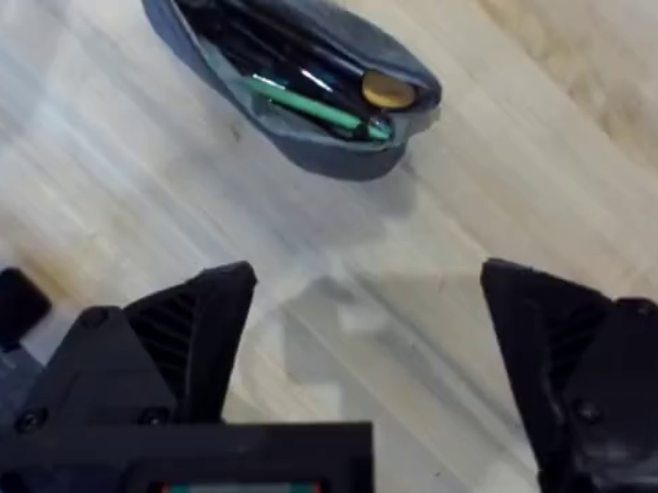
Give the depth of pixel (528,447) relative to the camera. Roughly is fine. About 39 centimetres.
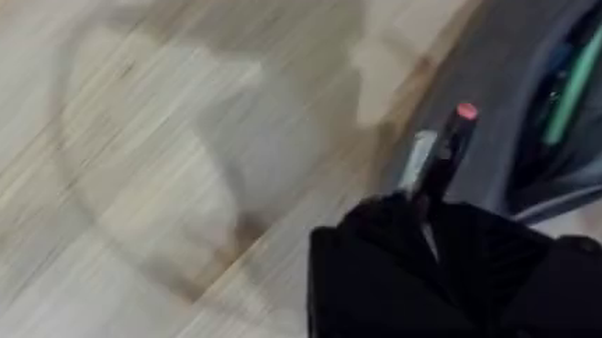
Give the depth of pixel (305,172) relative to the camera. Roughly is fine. About 36 centimetres.
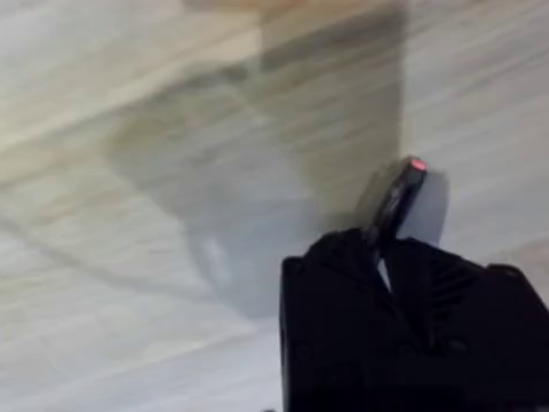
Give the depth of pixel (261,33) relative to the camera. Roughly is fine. About 16 centimetres.
